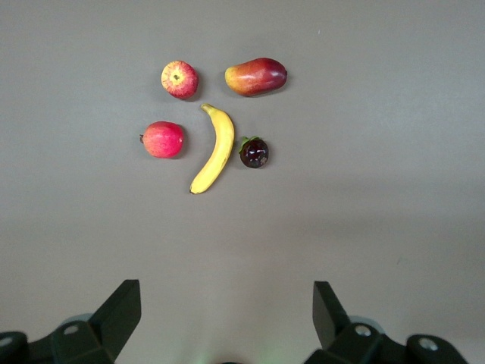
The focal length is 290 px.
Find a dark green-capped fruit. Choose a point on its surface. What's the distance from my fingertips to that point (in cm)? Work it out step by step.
Where the fingertips would meet: pixel (226, 296), depth ~ 16.4 cm
Dark green-capped fruit: pixel (253, 152), depth ~ 58.7 cm
Forward = object depth - fingertip depth = 58.7 - 16.4 = 42.3 cm
Right of the fingertips ~ 2.7 cm
Down from the fingertips ~ -12.8 cm
Distance = sqrt(forward**2 + right**2 + down**2) = sqrt(42.3**2 + 2.7**2 + (-12.8)**2) = 44.3 cm
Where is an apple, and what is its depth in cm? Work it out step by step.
Position in the image: (179, 75)
Edges: (166, 65), (194, 94)
Size in pixels = sqrt((194 - 166)**2 + (94 - 65)**2) = 40 px
Real size ~ 7.3 cm
Depth = focal length * real size / size in pixels = 290 * 7.3 / 40 = 52.9 cm
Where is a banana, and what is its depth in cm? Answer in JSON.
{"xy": [208, 174], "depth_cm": 61.3}
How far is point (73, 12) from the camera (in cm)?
60.7
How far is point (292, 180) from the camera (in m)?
0.644
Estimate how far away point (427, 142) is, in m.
0.620
